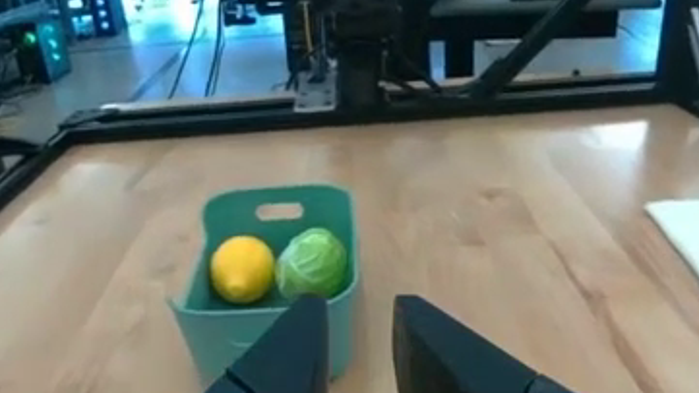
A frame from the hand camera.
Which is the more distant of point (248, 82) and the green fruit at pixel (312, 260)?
It's point (248, 82).

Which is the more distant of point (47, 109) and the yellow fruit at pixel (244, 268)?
It's point (47, 109).

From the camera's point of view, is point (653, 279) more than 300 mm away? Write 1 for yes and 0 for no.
1

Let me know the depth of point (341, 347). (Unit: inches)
Close to 13.8 in.

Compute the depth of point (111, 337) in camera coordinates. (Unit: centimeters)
I'd say 39.2 cm.

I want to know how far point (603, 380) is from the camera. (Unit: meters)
It's about 0.337 m away.

